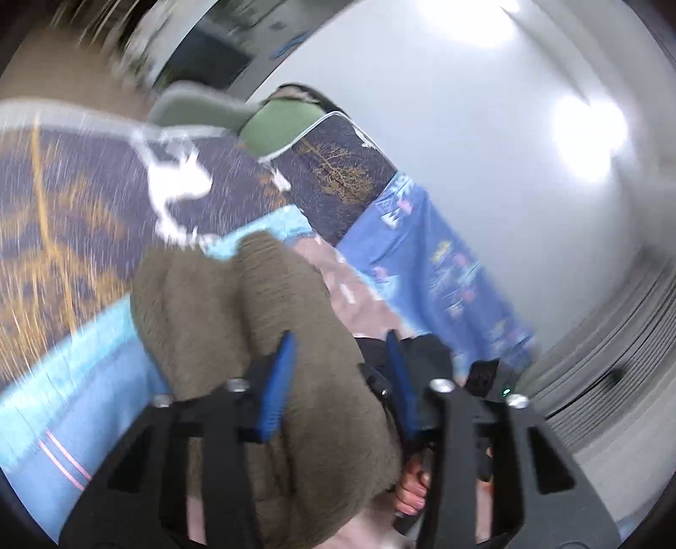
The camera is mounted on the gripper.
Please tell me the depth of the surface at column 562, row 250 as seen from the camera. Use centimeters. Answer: Close to 128.0 cm.
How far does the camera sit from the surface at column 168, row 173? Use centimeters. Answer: Its depth is about 32.1 cm.
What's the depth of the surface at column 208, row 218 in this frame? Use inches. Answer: It's roughly 14.9 in from the lens.
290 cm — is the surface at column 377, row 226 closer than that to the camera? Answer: yes
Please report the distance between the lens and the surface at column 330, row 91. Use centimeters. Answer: Looks like 125.8 cm.
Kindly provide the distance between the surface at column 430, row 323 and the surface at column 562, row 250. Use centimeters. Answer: That's roughly 112.8 cm.
